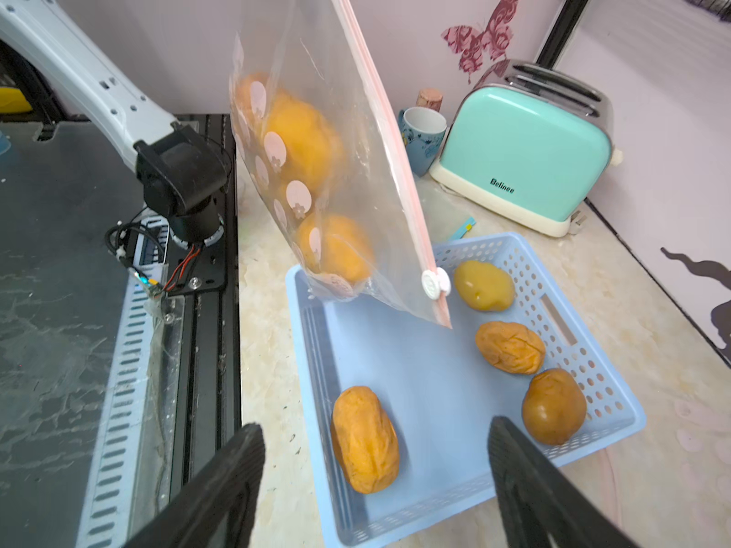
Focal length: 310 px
Pushing it away from the image centre, which direction does the mint-green toaster go: right or left?
Answer: right
After flipping this image so top swaps with bottom, is the mint-green toaster on the left or right?
Answer: right
